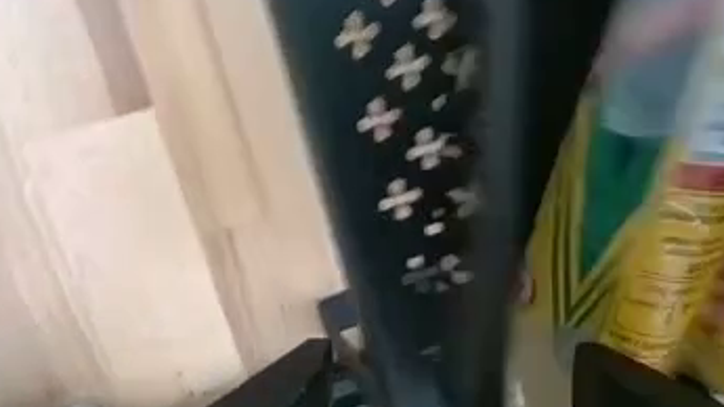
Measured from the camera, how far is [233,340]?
0.882 ft

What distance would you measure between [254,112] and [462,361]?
15.7cm

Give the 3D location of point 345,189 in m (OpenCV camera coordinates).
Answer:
(-0.003, -0.002, 0.130)

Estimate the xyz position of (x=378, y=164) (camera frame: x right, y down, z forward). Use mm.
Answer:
(4, -7, 131)

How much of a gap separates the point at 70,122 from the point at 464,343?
177mm

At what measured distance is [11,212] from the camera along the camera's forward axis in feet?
0.801

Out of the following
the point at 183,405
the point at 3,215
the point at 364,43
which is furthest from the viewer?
the point at 183,405

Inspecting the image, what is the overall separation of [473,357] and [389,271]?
0.023 metres

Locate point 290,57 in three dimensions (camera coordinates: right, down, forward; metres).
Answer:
(-0.013, -0.026, 0.126)

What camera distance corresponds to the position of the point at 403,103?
130 mm

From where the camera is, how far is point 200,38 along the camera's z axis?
0.829 ft

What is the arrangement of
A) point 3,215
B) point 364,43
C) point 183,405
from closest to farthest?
1. point 364,43
2. point 3,215
3. point 183,405

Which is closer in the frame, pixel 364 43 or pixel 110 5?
pixel 364 43

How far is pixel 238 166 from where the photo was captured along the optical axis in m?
0.261

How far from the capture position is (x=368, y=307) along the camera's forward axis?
0.135 metres

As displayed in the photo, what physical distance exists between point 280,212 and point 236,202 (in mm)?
17

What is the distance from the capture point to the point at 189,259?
0.856 ft

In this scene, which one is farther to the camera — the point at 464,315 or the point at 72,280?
the point at 72,280

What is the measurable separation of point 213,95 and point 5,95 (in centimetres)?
6.8

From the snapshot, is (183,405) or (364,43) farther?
(183,405)

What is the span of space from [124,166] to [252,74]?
0.057 meters

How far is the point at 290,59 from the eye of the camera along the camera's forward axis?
127 millimetres

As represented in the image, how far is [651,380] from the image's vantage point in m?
0.085
